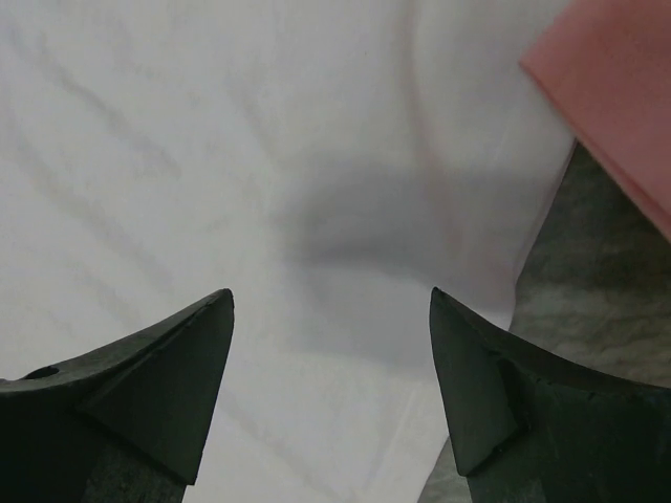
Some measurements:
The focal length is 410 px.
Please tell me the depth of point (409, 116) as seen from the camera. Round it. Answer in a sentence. Seen from the camera, point (409, 116) lies at a depth of 6 in.
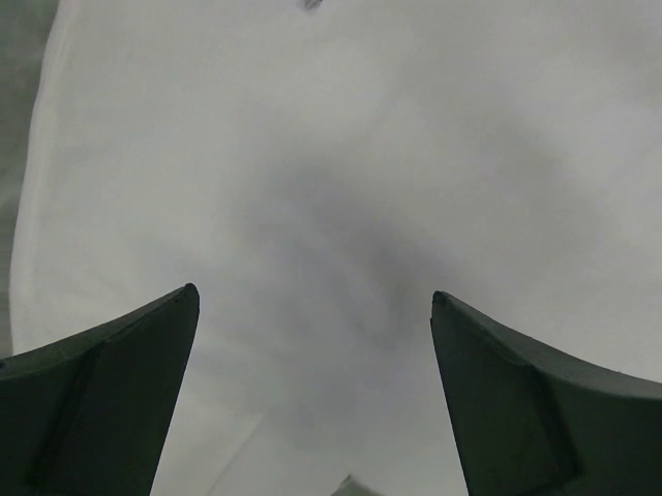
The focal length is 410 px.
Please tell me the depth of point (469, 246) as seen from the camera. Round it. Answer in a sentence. Seen from the camera, point (469, 246) lies at a depth of 10 in.
